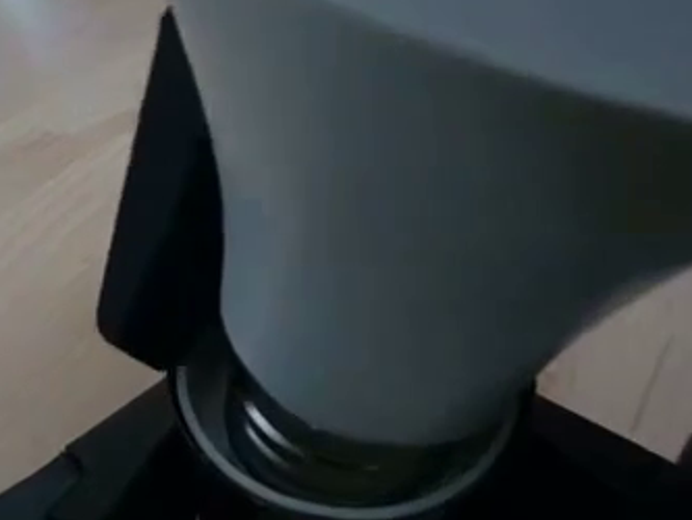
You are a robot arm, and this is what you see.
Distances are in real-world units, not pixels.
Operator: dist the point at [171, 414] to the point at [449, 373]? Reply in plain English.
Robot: About 36 millimetres, straight-line.
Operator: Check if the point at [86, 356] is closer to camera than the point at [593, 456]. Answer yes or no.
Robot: No
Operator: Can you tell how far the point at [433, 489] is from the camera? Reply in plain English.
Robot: 79 millimetres, roughly.
